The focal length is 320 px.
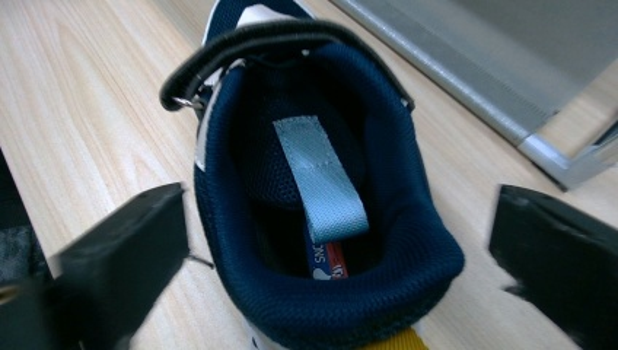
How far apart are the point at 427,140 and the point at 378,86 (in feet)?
0.31

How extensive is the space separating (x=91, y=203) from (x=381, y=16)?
0.23 m

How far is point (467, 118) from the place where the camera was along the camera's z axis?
0.650 feet

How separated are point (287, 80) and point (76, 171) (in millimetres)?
148

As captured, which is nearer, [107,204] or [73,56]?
[107,204]

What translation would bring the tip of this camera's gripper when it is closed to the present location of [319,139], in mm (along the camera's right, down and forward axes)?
(-4, -23, 15)

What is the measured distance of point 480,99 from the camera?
0.632ft

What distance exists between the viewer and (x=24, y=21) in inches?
9.56

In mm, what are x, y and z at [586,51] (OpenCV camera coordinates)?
(182, -81, 205)

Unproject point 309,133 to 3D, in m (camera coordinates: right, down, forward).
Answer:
(0.001, -0.017, 0.129)

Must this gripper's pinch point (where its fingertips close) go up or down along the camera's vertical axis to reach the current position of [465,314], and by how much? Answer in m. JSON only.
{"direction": "down", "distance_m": 0.060}

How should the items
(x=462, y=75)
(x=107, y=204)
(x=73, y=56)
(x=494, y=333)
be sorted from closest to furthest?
(x=494, y=333) < (x=107, y=204) < (x=462, y=75) < (x=73, y=56)

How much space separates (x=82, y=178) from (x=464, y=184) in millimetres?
225

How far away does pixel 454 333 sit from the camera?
0.15 metres

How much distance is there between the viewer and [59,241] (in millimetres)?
173

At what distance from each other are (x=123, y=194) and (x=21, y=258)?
7.9 cm

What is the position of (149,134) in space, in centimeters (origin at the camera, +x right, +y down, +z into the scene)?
(-10.0, -2.6, 19.8)

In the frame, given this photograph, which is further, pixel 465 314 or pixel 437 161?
pixel 437 161

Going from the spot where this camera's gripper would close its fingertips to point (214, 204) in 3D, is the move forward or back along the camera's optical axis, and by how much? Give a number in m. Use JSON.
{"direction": "back", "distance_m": 0.019}

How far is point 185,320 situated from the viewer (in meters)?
0.16

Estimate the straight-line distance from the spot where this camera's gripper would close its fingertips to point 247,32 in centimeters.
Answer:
6.4

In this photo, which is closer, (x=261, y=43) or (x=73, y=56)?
(x=261, y=43)

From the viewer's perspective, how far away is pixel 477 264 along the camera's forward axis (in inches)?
6.45

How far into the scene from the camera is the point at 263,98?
132mm

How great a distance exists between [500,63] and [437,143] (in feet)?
0.24

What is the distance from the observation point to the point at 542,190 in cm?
17.9

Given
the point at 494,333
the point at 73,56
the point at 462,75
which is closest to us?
the point at 494,333
